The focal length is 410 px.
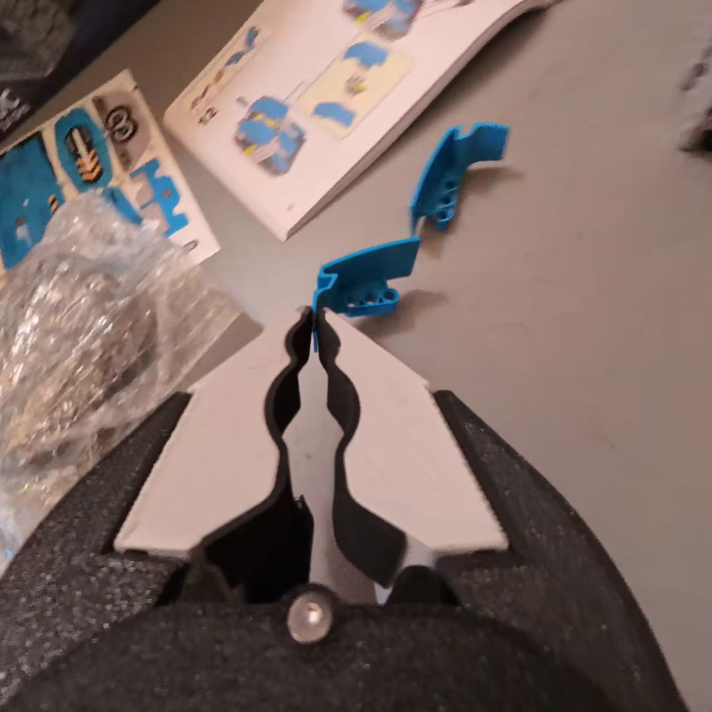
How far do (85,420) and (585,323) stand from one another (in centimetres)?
20.3

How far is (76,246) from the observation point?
0.18 metres

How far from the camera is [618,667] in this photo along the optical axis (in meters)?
0.06

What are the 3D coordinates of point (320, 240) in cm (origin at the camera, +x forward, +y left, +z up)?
(20.2, 1.9, 5.8)

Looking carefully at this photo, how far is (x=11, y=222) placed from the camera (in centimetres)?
23.7

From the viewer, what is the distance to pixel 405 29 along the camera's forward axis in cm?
20.9

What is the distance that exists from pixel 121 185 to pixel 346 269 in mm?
170

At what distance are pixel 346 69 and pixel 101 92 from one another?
17.3cm

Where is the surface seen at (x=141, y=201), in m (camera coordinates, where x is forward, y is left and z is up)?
(0.226, 0.125, 0.091)

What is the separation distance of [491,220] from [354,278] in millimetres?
74

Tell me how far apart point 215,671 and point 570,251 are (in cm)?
19.1

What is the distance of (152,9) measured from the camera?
272 millimetres

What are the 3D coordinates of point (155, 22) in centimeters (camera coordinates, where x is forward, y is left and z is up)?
(26.8, 13.9, 23.2)

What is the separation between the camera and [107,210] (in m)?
0.20

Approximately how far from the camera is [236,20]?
25.5 cm

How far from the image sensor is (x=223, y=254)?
0.684 ft

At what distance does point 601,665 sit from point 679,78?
0.24 meters

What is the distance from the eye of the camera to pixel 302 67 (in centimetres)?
22.1

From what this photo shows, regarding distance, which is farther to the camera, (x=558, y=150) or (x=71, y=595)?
(x=558, y=150)
